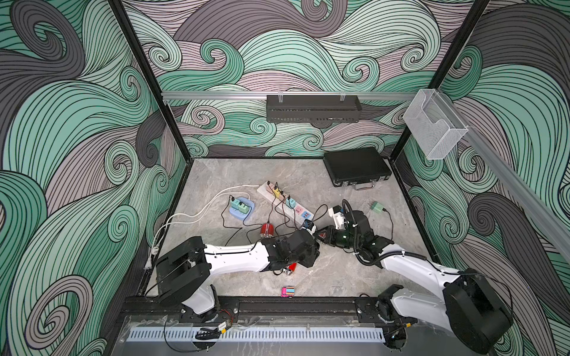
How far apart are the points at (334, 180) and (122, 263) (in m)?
0.935
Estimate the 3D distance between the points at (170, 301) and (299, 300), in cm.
49.6
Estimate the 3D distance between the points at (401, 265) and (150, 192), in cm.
96.7
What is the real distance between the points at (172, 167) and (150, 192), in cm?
22.8
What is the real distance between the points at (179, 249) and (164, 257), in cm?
3.9
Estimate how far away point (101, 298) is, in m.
0.680
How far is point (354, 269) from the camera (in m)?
0.848
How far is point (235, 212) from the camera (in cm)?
97.5
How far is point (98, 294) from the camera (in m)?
0.666
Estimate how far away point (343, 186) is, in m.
1.087
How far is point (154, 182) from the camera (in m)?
0.958
